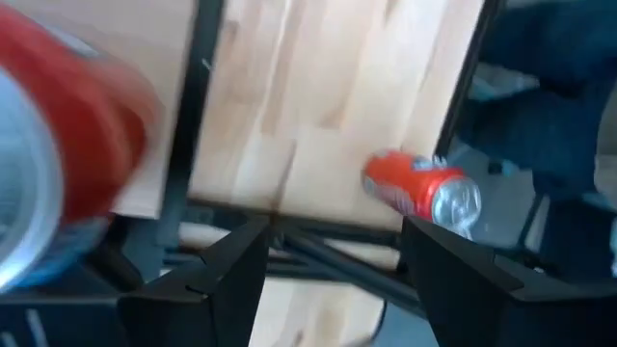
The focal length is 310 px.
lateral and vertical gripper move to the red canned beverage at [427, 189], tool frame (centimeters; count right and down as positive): 9.6, 5.3
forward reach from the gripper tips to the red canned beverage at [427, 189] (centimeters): 16.7
